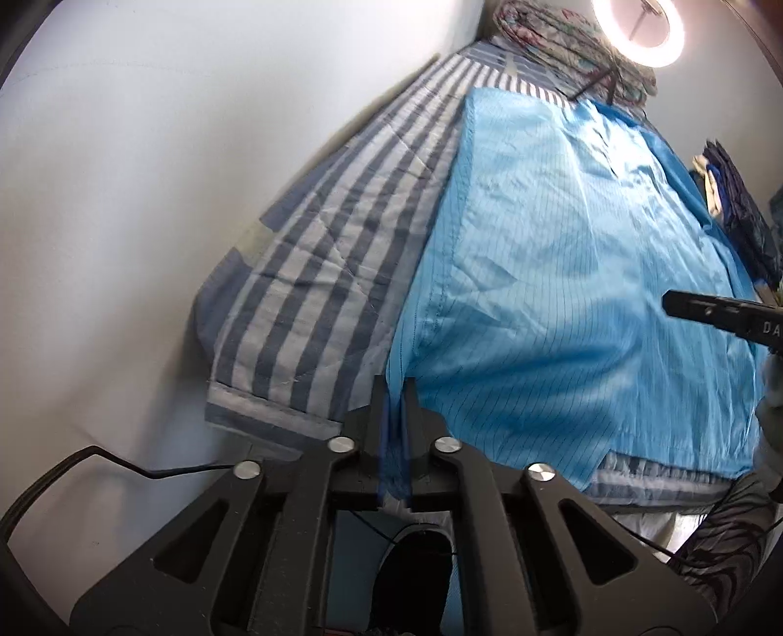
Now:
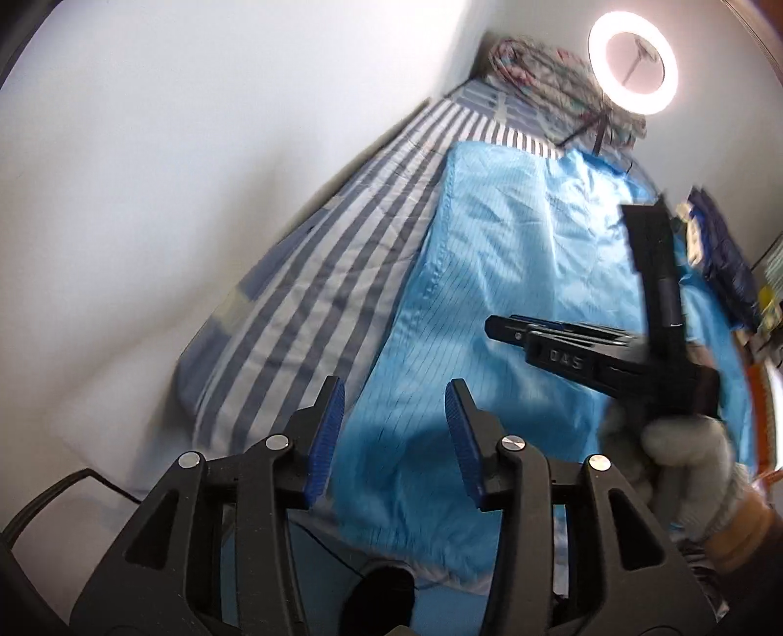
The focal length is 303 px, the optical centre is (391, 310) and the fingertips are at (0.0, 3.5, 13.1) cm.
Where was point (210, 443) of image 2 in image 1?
[231, 382]
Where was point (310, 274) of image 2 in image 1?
[337, 199]
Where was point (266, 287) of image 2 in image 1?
[289, 218]
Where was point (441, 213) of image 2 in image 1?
[465, 146]
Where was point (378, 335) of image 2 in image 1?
[414, 255]
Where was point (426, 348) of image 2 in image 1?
[464, 267]
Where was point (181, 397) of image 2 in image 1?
[199, 336]
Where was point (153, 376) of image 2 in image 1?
[169, 319]
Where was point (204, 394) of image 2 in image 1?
[224, 330]
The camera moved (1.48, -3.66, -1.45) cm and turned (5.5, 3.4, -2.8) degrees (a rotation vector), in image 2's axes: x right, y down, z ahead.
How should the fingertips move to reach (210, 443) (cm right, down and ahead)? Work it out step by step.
In image 1: (231, 382)
Lens distortion: too large to triangulate
Depth ≈ 14.9 cm
Right of the camera ≈ -11.2 cm
Down from the camera ≈ 8.3 cm
Offset = (right, down, depth) − fingertips = (-11.2, 8.3, 14.9) − (0.0, 3.5, 13.1) = (-11.2, 4.8, 1.8) cm
Between the fingers? no
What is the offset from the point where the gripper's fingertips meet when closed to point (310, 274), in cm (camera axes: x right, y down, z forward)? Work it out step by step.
In image 1: (337, 199)
Lens distortion: too large to triangulate
Depth ≈ 24.1 cm
Right of the camera ≈ -6.6 cm
Down from the camera ≈ -2.9 cm
Offset = (right, down, depth) − fingertips = (-6.6, -2.9, 24.1) − (0.0, 3.5, 13.1) = (-6.6, -6.4, 11.0) cm
Between the fingers? no
